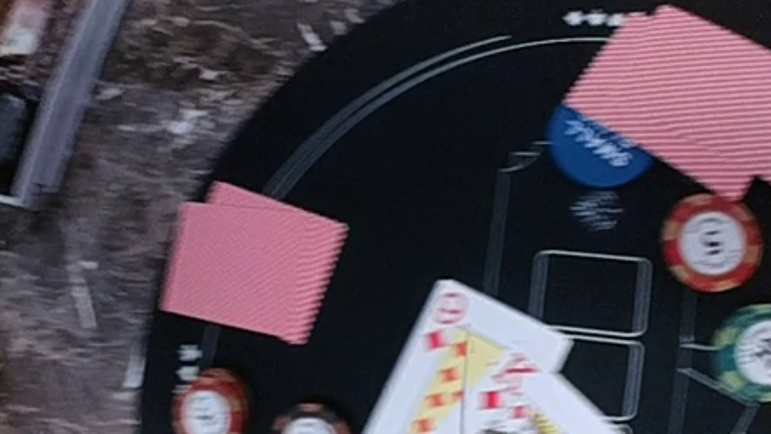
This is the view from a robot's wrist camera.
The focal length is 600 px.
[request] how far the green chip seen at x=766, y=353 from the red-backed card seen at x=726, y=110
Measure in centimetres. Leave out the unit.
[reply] 10.8
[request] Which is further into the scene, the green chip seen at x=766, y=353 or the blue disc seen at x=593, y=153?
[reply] blue disc
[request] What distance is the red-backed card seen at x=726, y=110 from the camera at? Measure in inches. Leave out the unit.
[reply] 9.5
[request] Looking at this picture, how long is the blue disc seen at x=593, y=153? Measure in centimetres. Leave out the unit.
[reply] 4.4
